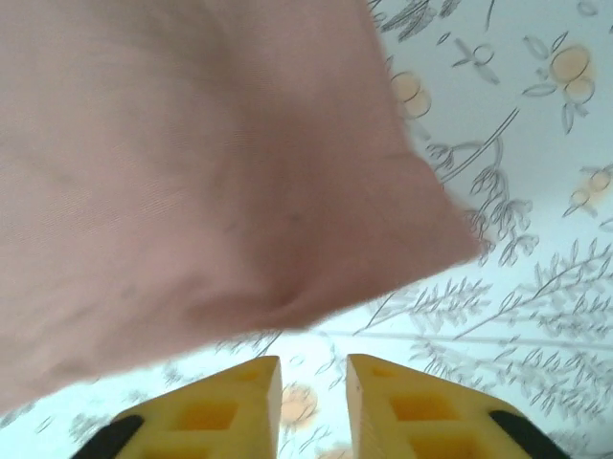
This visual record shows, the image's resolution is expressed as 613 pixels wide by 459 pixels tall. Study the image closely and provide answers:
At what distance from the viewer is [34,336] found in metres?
0.160

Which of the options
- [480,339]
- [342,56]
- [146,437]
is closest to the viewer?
[146,437]

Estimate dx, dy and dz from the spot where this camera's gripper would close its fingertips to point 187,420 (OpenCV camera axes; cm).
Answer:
(-2.4, 0.0, -2.4)

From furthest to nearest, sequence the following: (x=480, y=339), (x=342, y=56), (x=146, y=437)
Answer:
(x=480, y=339) → (x=342, y=56) → (x=146, y=437)

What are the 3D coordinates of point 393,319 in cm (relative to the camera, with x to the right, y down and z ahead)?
(3.3, 3.6, 14.9)

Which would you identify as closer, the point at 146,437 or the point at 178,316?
the point at 146,437

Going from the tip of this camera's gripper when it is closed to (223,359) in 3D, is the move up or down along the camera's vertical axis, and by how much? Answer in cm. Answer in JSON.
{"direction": "down", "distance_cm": 1.9}

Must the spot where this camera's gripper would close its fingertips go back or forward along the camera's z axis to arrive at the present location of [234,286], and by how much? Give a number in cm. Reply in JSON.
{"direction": "forward", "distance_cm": 4.9}

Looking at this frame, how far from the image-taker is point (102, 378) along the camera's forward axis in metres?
0.161

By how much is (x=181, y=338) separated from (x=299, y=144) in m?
0.094

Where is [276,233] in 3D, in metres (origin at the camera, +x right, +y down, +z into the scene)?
(-0.012, 0.002, 0.132)

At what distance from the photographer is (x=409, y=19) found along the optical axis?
13.1cm

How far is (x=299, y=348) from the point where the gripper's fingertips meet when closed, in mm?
62

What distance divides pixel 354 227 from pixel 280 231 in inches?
1.04

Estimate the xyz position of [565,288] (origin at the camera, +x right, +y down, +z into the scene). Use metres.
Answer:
(0.099, 0.023, 0.143)

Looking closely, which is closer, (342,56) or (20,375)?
(342,56)

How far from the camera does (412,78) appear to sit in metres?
0.134

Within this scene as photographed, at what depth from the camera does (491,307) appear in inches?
5.75

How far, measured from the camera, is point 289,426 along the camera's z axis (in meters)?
0.160

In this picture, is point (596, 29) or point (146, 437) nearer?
point (146, 437)

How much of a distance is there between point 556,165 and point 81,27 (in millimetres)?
183

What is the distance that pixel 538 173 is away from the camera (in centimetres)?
13.7

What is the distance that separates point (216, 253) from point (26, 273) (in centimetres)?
8.5

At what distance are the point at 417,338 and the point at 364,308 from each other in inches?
0.98

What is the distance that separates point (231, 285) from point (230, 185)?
0.038m

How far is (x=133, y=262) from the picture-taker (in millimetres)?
152

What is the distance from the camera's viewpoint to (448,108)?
13.5 cm
